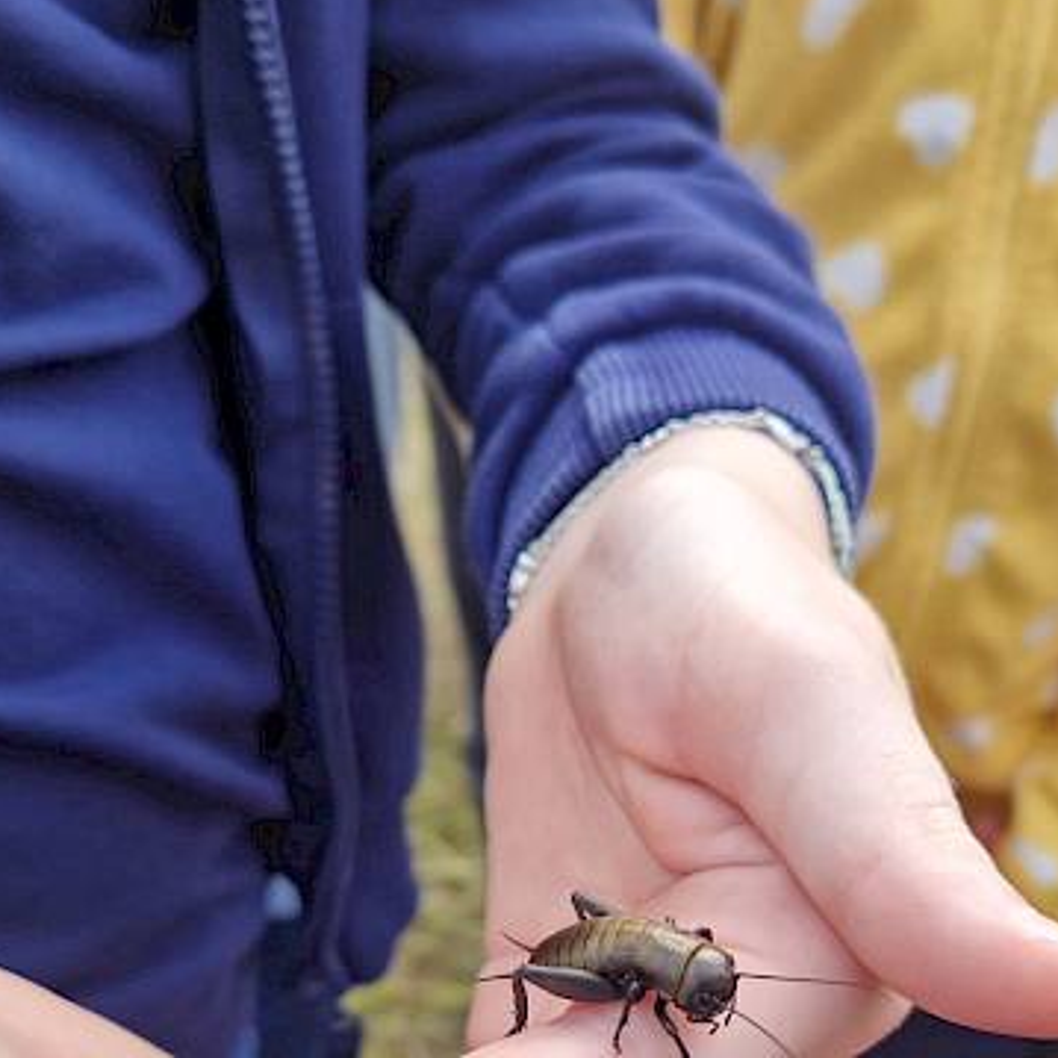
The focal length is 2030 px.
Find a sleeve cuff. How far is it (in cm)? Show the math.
Position in the image: (658, 414)
Endpoints: (514, 481), (859, 387)
Size in pixels = sqrt((859 - 514)^2 + (481 - 387)^2) = 358 px
Real size: about 7.0 cm
Depth = focal length * real size / size in pixels = 2030 * 7.0 / 358 = 39.7 cm
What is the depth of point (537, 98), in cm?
43.9
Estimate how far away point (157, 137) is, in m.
0.41
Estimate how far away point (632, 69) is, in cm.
43.9
